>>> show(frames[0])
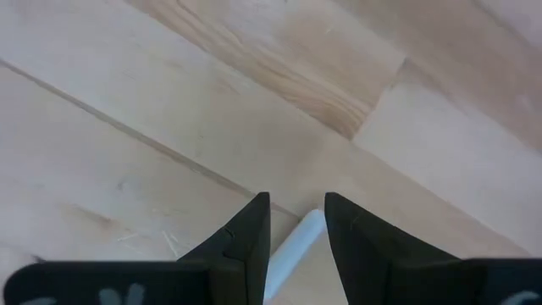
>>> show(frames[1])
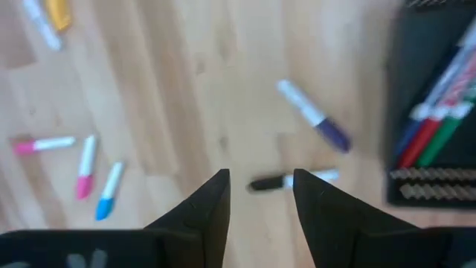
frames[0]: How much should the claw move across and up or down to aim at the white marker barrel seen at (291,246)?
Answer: 0.1 centimetres left; 3.4 centimetres down
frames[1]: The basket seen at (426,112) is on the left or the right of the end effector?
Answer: right
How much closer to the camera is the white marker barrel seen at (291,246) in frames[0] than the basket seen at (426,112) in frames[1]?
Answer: 5.7 centimetres
